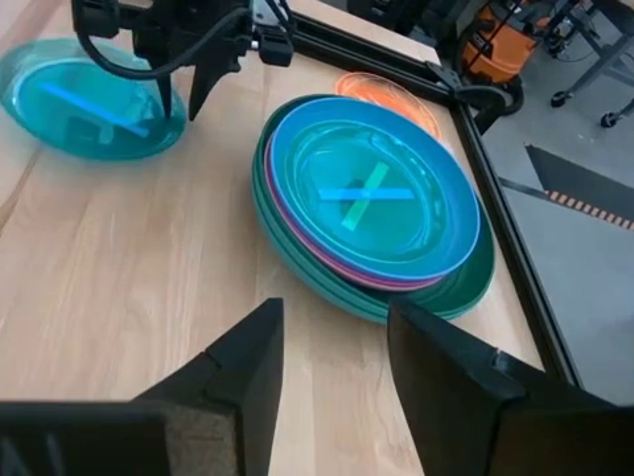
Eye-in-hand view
The spot at (239,230) is more remote from the camera than the spot at (355,435) by 2.3 in.
The spot at (470,46) is more remote from the camera than the spot at (118,349) by 97.6 in.
The depth of the spot at (60,202) is 12.5 in.
Relative to the camera, the spot at (267,283) sits at a depth of 14.1 in.
From the viewpoint of this photo, the spot at (141,316) is 11.7 in away.
